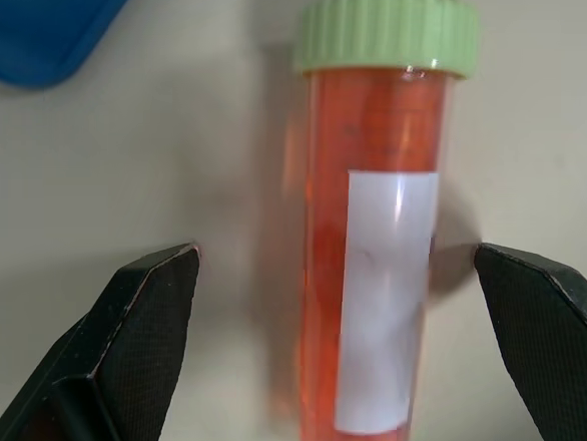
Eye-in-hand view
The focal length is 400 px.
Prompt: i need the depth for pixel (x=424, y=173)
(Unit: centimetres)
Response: 8.1

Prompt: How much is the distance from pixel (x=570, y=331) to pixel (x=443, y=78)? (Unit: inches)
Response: 2.0

